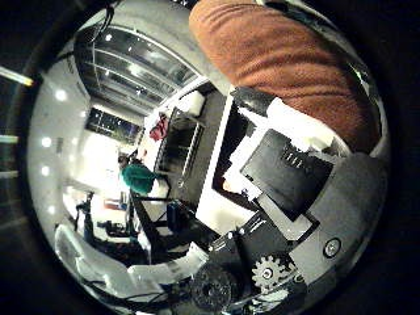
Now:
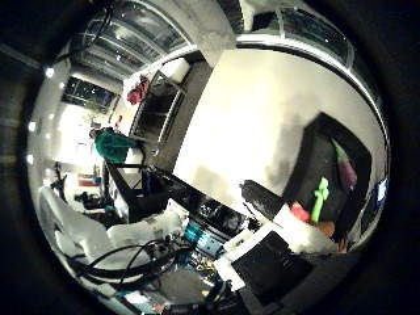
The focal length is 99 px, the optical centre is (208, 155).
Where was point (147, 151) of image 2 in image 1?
[172, 183]
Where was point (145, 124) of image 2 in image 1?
[168, 157]
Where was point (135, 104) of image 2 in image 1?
[158, 140]
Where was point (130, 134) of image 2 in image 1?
[155, 168]
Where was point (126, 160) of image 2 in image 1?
[151, 193]
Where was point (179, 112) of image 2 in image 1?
[200, 144]
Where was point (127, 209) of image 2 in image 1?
[150, 246]
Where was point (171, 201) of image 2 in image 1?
[193, 245]
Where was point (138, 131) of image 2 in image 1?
[162, 165]
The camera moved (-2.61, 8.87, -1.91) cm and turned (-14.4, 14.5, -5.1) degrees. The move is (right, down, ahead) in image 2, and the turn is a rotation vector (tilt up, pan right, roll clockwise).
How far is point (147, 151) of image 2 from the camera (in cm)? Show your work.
Match in image 1: (172, 183)
Lens distortion: too large to triangulate
Estimated depth ≈ 179.5 cm
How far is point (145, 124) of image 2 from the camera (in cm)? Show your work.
Match in image 1: (168, 157)
Lens distortion: too large to triangulate
Estimated depth ≈ 194.6 cm
